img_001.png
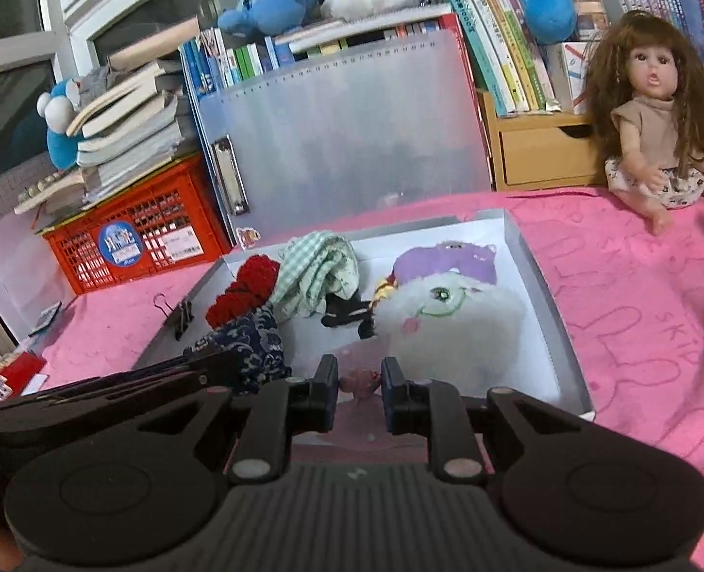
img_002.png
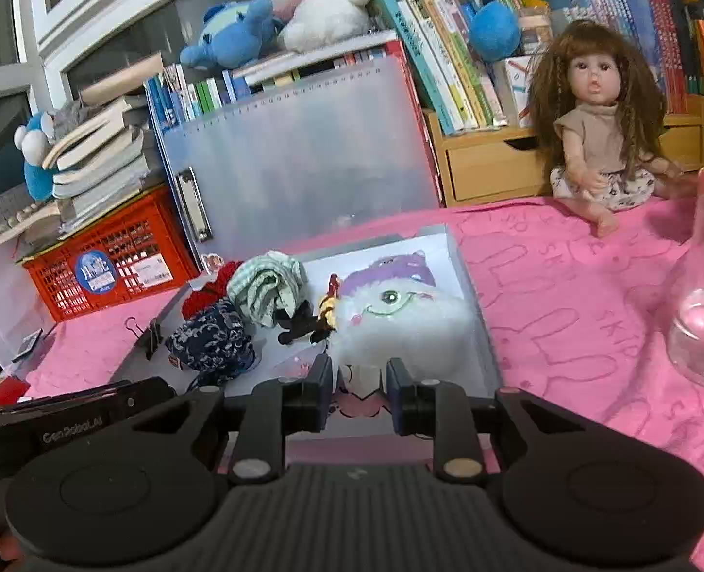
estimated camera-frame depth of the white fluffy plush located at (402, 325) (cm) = 21.7
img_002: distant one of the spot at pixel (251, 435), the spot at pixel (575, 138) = spot at pixel (575, 138)
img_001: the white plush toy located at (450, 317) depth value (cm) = 19.1
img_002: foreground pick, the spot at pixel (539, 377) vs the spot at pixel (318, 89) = spot at pixel (539, 377)
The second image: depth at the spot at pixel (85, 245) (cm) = 47.4
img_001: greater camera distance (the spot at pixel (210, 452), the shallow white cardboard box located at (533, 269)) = shallow white cardboard box located at (533, 269)
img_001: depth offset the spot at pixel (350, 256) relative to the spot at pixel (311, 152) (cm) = -12.8
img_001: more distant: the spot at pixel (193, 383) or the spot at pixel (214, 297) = spot at pixel (214, 297)
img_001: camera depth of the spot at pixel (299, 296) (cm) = 29.5
